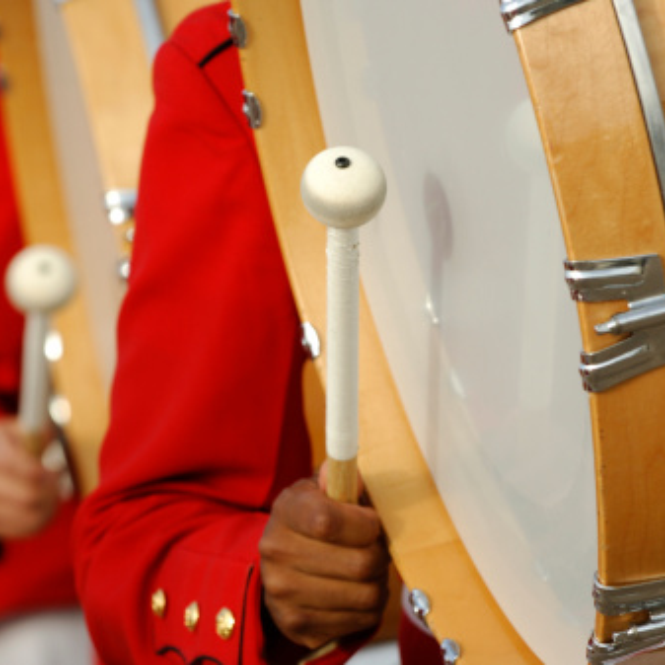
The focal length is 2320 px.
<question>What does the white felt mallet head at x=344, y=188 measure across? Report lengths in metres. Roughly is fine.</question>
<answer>0.05</answer>
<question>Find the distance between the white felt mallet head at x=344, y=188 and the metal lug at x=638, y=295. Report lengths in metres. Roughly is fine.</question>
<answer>0.17</answer>
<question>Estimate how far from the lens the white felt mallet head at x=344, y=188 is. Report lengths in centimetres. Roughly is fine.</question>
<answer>128</answer>
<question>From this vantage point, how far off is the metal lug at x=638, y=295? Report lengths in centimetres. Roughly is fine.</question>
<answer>124</answer>
